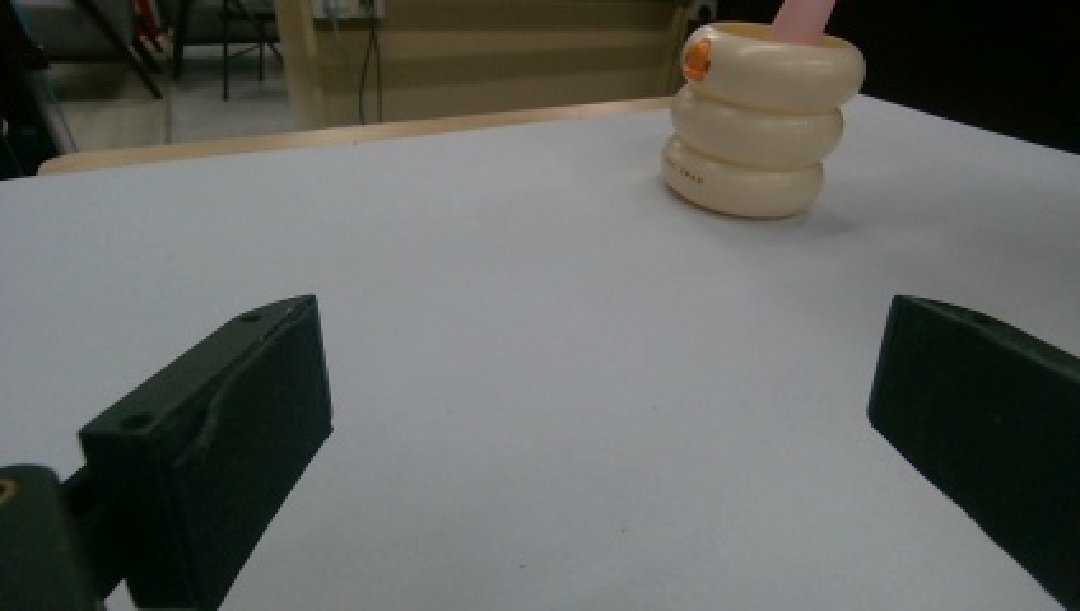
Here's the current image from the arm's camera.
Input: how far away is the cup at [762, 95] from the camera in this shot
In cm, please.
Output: 29.5 cm, roughly.
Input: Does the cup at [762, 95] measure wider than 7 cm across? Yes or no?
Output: yes
